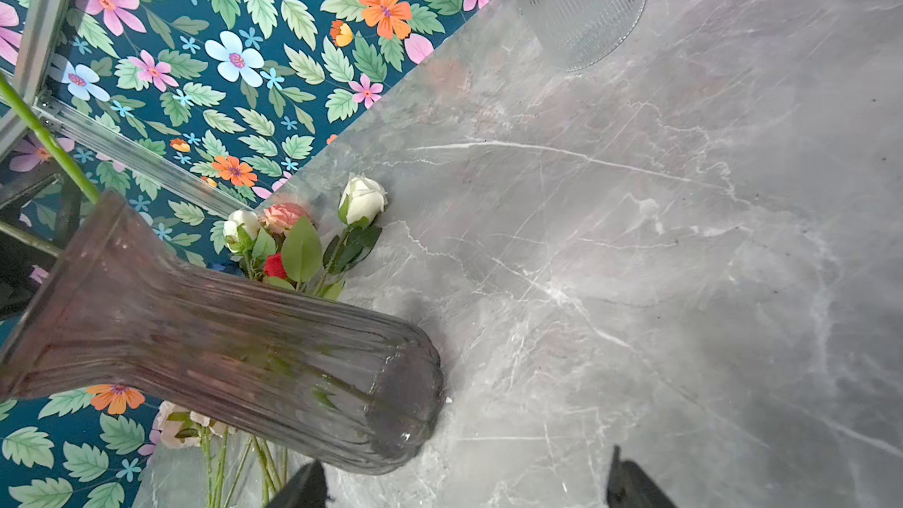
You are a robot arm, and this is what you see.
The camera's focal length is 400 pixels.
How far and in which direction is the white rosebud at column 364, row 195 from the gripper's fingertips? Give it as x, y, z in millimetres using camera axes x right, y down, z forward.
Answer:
(-109, -109, 349)
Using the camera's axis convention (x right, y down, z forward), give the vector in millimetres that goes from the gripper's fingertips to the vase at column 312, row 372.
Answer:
(-88, 16, 141)
